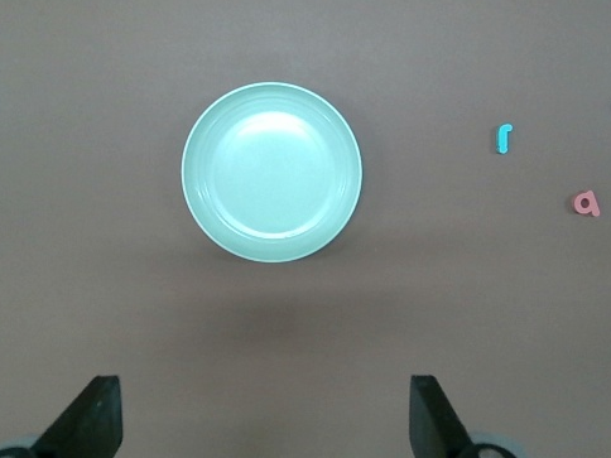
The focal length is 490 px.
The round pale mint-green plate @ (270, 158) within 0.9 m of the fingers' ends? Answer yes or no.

Yes.

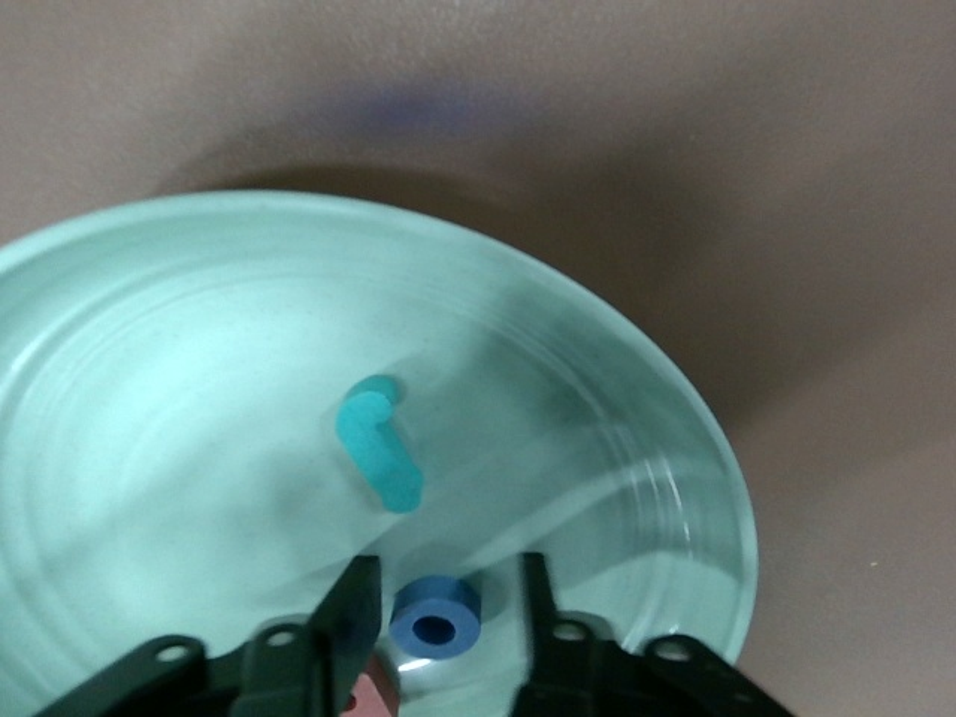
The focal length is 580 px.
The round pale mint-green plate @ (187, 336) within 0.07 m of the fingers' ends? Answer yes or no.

No.

